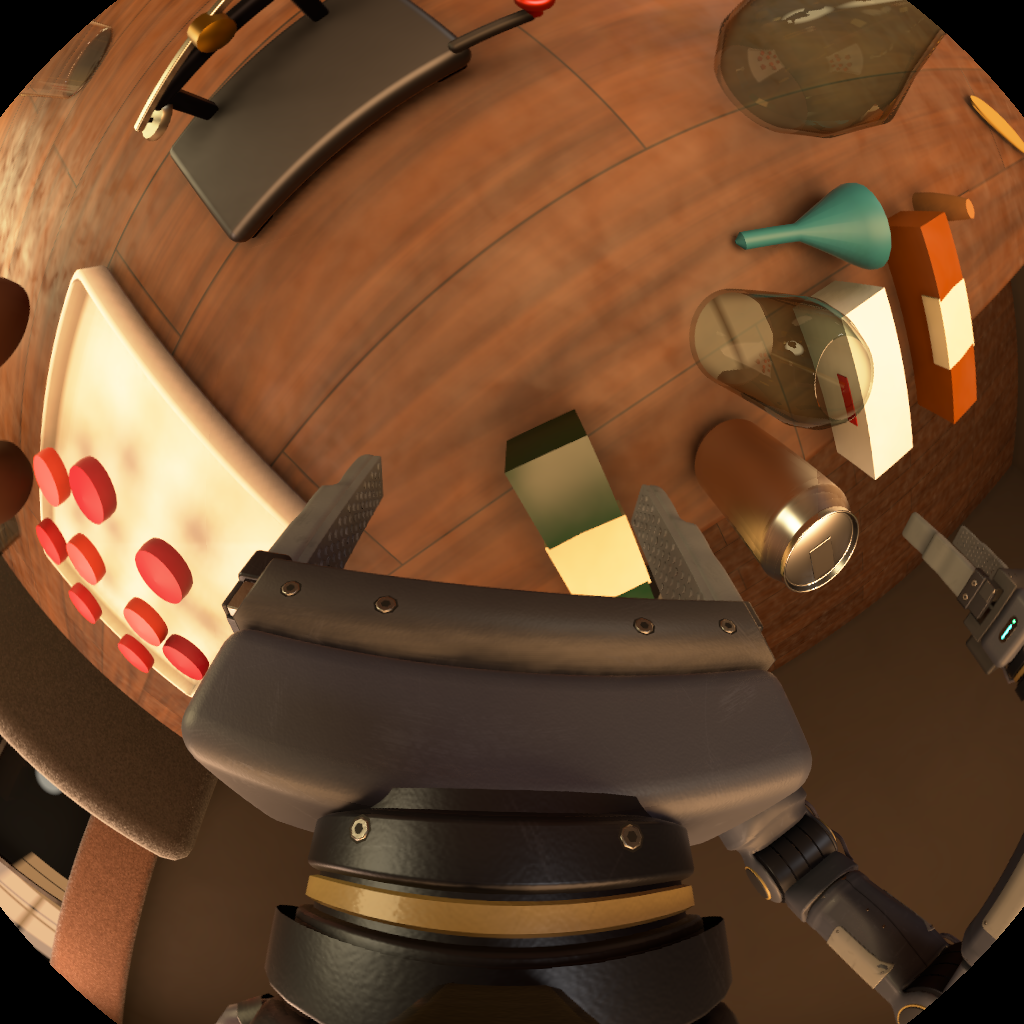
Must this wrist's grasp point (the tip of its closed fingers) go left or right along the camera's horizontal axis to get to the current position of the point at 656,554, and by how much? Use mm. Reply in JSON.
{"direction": "right", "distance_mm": 54}

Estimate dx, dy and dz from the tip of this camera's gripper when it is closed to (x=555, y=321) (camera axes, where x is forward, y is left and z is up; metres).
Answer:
(0.044, -0.026, 0.101)

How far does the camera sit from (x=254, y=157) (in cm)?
12.1

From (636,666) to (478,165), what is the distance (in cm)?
24.4

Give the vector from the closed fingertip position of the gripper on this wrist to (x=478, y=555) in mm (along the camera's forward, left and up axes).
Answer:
(133, 25, -43)

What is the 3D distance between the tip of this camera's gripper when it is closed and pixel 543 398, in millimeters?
94

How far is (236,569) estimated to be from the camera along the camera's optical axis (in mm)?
303

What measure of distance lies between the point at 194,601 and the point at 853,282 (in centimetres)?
68.9

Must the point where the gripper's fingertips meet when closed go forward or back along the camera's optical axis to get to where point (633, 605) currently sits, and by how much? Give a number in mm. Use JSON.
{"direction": "back", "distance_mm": 86}

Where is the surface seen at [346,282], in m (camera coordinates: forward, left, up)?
(0.192, 0.100, 0.138)

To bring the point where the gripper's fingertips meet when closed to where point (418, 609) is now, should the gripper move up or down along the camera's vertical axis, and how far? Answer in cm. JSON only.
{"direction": "down", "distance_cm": 2.8}

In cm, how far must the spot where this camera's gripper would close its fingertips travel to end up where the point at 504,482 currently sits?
10.1

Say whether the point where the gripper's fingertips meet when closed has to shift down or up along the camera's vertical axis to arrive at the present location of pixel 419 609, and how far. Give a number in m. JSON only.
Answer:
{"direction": "down", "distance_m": 0.028}

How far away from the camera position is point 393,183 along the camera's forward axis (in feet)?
0.53

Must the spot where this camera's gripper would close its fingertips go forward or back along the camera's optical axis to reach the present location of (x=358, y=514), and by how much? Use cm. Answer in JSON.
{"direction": "back", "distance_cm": 2.9}

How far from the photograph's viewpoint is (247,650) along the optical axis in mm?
53

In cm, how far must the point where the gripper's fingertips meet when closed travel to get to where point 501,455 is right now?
9.4

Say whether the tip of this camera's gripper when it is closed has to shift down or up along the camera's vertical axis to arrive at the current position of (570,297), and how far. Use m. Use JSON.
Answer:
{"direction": "up", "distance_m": 0.114}

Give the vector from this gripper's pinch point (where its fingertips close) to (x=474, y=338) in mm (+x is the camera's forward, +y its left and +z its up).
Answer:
(50, 22, 93)

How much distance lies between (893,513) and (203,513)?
2132mm
